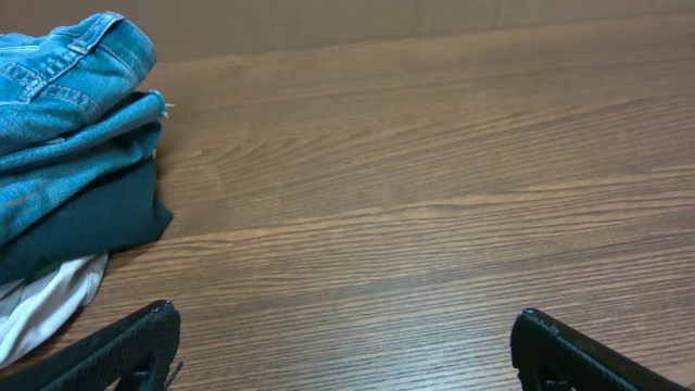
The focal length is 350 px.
### Distance of the jeans near column 65, row 99 from the lens? Measure in meters. Round it.
about 0.24 m

### Quick check: how far is the surface at column 391, row 99 from the jeans near column 65, row 99? Measure in meters. Round it.
about 0.33 m

### Camera distance of the surface at column 530, row 124? Measure in meters. Round it.
about 0.40 m

### Which is the closer of the two, the surface at column 204, row 358 or the surface at column 313, row 71?
the surface at column 204, row 358

### How far is the surface at column 391, row 99 from where the picture was taken? Measure in meters. Round it.
about 0.45 m

### What depth does the camera see the surface at column 126, row 304 at? Measure in meters. Round it.
about 0.25 m

### Depth reading at the surface at column 595, row 159? Measure in meters. Round it.
about 0.35 m

### I'd like to know the distance between the surface at column 540, row 70 and the surface at column 126, row 304. Measure in meters. Round it.
about 0.56 m

